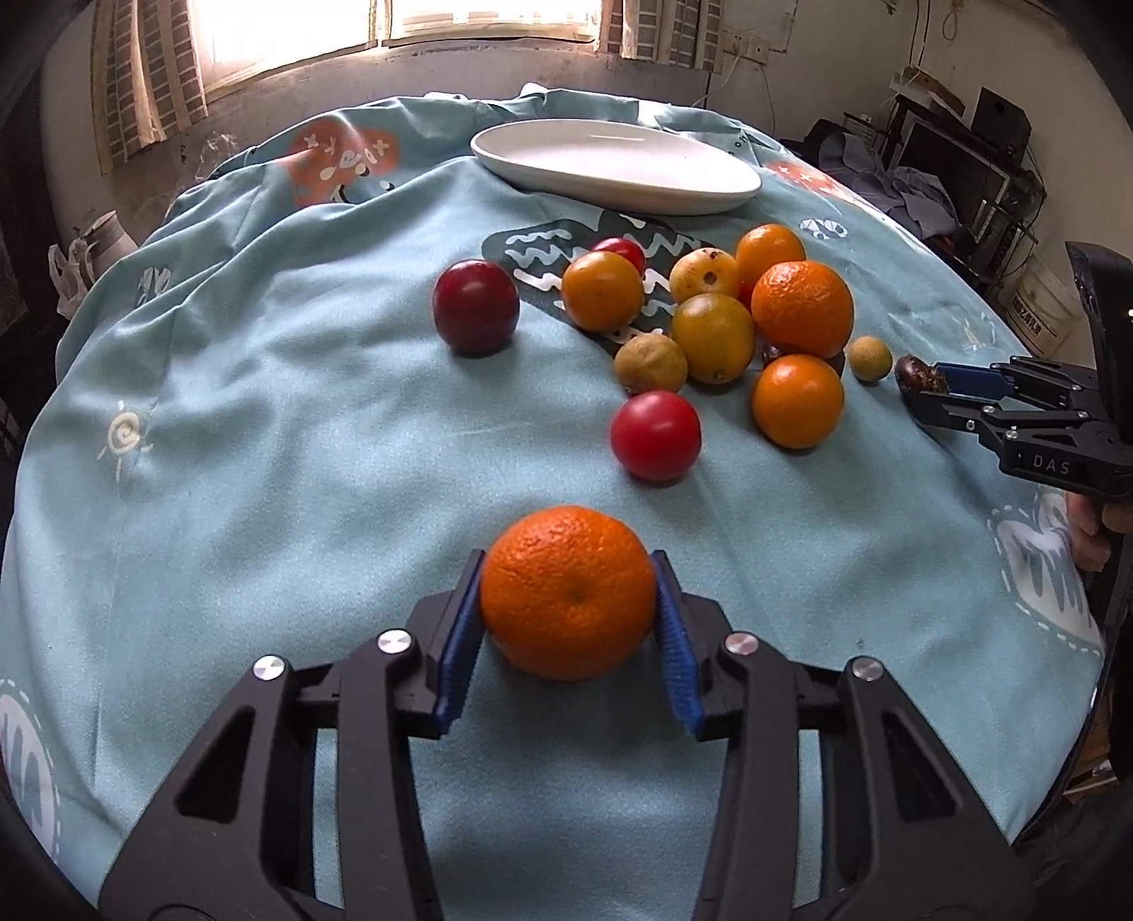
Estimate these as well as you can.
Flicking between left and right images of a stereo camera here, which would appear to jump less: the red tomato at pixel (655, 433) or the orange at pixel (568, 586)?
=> the red tomato
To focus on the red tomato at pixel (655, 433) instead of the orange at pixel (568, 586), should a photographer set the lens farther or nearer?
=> farther
